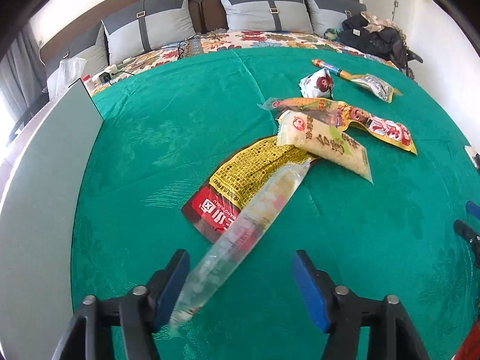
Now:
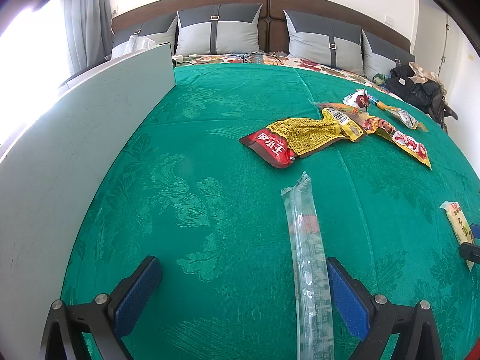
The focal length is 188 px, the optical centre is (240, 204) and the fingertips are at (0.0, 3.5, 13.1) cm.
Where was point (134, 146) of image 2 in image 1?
[80, 238]
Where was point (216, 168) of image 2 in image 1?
[164, 265]
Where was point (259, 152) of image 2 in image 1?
[208, 236]
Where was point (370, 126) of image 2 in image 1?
[340, 120]
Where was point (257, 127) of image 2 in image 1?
[198, 178]
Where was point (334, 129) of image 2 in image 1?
[298, 153]
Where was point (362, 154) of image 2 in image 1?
[336, 175]
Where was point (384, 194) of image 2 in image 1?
[365, 229]
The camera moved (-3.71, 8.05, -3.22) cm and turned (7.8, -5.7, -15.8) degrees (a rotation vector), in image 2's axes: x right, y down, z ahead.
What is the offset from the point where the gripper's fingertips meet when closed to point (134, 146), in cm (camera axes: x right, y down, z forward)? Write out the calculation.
Same point in image 1: (80, 238)
Lens distortion: too large to triangulate
Estimated depth ≈ 18.9 cm
Right of the camera ≈ -12.5 cm
Down from the camera ≈ -6.9 cm
From the fingertips = (right, down, depth) - fingertips = (-12.5, -6.9, 18.9) - (0.0, 3.5, 13.1) = (-12.5, -10.4, 5.8) cm
Would the fingertips close on that exact spot? no
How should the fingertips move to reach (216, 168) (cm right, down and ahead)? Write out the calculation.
Same point in image 1: (164, 265)
Lens distortion: significant, but it mostly cancels in the depth
With the camera's turn undone = (164, 265) rotated by (-7.8, 5.7, 15.8) degrees = (165, 270)
Parallax in y = 270 - 168 = 102 px
Pixels from centre = 270 - 204 = 66 px
Depth = (focal length × move down - pixels from centre × move ahead) / parallax = (188 × 8.05 - 66 × (-3.22)) / 102 = (1513.4 - (-212.52)) / 102 = 1725.92 / 102 = 16.9 cm
Right of the camera = (x - centre x) × depth / focal length = (216 - 240) × 16.9 / 188 = -2.2 cm
Down from the camera = (y - centre y) × depth / focal length = (168 - 204) × 16.9 / 188 = -3.2 cm
From the fingertips = (right, down, depth) - fingertips = (-2.2, -3.2, 16.9) - (0.0, 3.5, 13.1) = (-2.2, -6.7, 3.8) cm
Would the fingertips close on that exact spot? no
